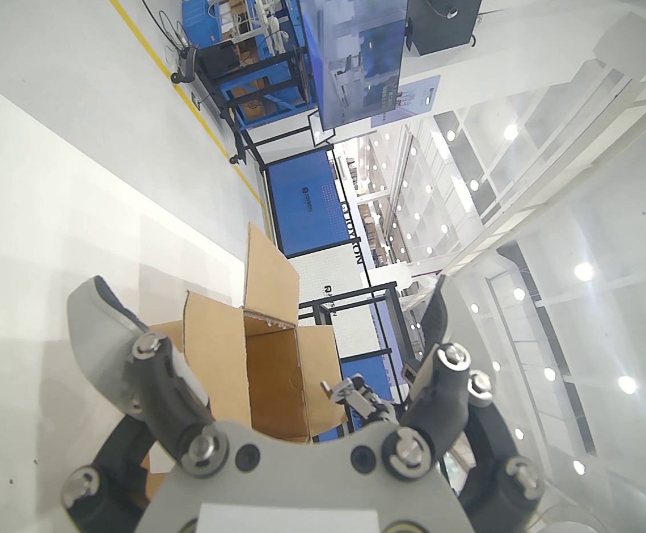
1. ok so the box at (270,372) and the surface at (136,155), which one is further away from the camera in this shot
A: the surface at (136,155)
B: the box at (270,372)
A
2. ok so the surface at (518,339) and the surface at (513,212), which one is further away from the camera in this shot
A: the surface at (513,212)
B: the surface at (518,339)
B
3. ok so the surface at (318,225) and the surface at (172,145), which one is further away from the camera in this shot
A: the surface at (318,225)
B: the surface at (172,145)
A
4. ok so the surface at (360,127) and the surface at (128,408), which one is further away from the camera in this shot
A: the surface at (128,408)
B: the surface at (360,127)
B
